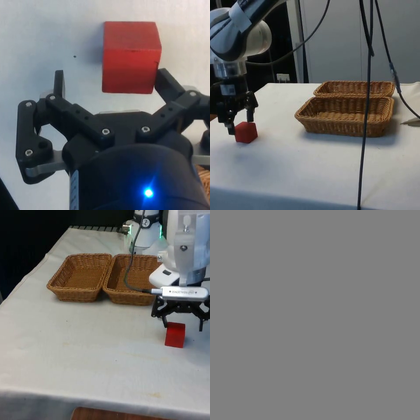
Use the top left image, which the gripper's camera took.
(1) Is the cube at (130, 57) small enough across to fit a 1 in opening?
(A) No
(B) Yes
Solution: (A)
